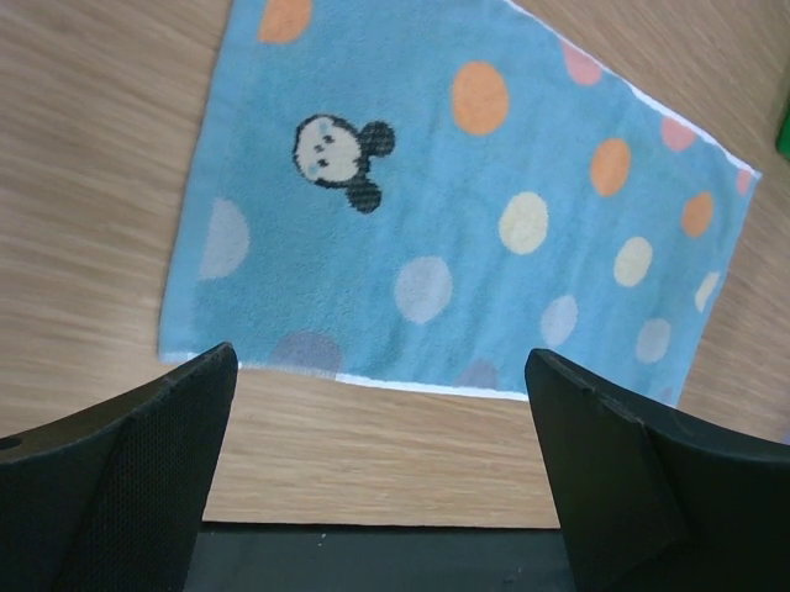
Exercise: find the lateral displacement from the fingertips to the light blue towel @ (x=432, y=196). In centimetres, please. Right 3 cm
Compute the distance along the gripper's forward axis from the finger tips to the light blue towel. In centimetres, please. Approximately 16 cm
